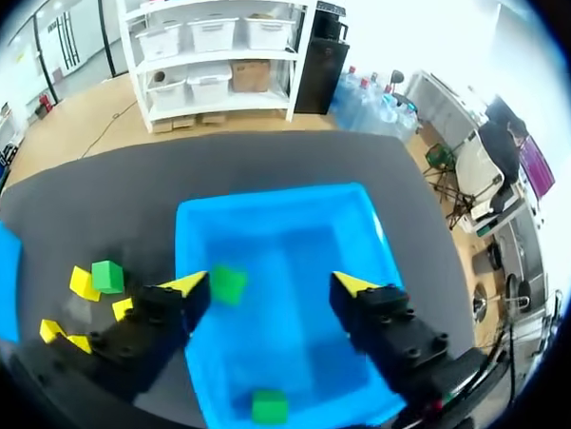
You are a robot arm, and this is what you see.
<question>Measure the straight-line distance from the spot at column 271, row 271 to the spot at column 312, row 300. (Unit: metres)</question>
<answer>0.052 meters.</answer>
<question>For this photo, is the spot at column 279, row 74 or the spot at column 242, row 363 closer to the camera?</question>
<answer>The spot at column 242, row 363.</answer>
<question>In terms of distance from the camera, by what margin does the spot at column 433, row 263 exceed the spot at column 312, row 300 in metres?</question>
<answer>0.048 meters.</answer>
<question>Give me the range from the camera to the spot at column 271, row 271. (Unit: metres)</question>
<answer>0.199 meters.</answer>
<question>The spot at column 393, row 258 from the spot at column 242, row 363, distance in metres?</question>
<answer>0.217 meters.</answer>
<question>Estimate the true distance between the spot at column 279, row 74 and the spot at column 220, row 314. (Unit: metres)</question>
<answer>1.704 meters.</answer>
<question>Report the depth value at the spot at column 393, row 258. (Unit: metres)</question>
<answer>0.234 meters.</answer>
<question>What's the distance to the spot at column 220, row 314 from the camera position in metres?</question>
<answer>0.170 meters.</answer>
